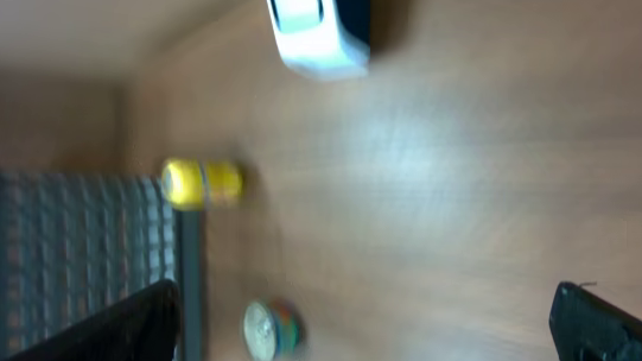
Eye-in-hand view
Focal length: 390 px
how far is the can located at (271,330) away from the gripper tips 405 mm away.
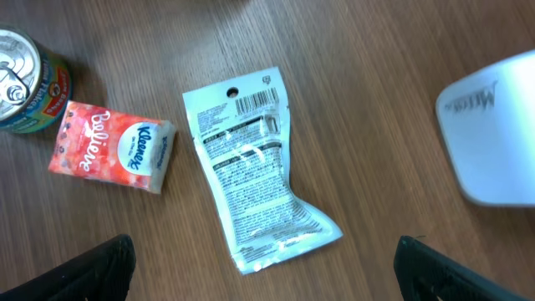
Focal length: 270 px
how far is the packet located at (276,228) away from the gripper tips 92 mm away.
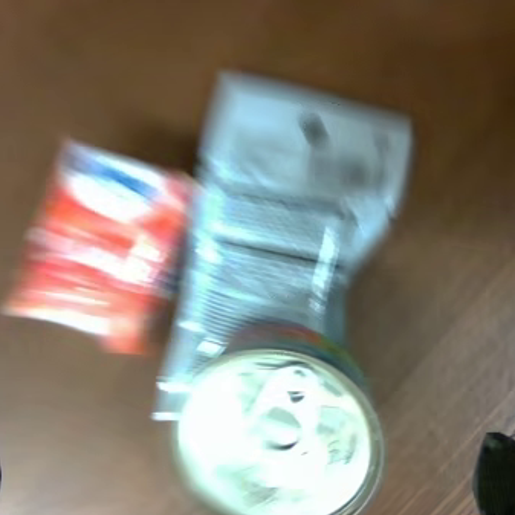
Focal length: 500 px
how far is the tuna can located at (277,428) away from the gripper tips 87 mm away.
